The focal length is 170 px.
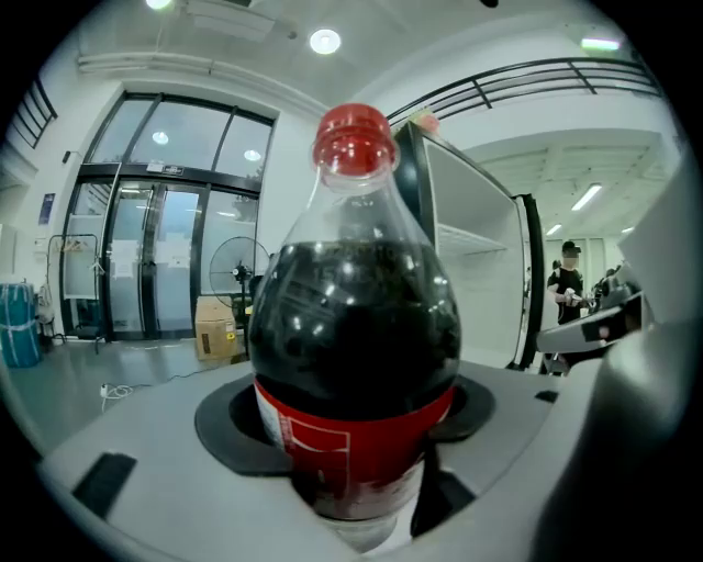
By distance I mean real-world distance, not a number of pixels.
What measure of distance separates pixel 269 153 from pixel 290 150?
448 millimetres

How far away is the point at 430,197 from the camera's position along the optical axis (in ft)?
0.599

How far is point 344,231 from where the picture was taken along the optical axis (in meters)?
0.084

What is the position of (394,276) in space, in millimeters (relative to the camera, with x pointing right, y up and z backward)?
(22, 0, -79)

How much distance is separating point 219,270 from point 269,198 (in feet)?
5.434

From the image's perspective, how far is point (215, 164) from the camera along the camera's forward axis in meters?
2.122

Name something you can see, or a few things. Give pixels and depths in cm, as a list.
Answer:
- drink (354, 328): 6.9 cm

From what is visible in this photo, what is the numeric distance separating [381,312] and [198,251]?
10.476 ft

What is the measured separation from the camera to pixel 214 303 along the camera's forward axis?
2.024 metres

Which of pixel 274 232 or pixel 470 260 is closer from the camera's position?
pixel 470 260

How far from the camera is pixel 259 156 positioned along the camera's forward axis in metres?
2.632

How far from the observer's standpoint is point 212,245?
2265 millimetres

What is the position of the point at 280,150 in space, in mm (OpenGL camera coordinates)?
(-1339, 2453, -2649)

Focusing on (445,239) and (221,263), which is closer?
(445,239)

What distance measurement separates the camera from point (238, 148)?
2.349 m

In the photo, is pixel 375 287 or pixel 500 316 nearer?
pixel 375 287

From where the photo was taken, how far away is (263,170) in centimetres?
270.3

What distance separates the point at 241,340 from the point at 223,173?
278.7 centimetres
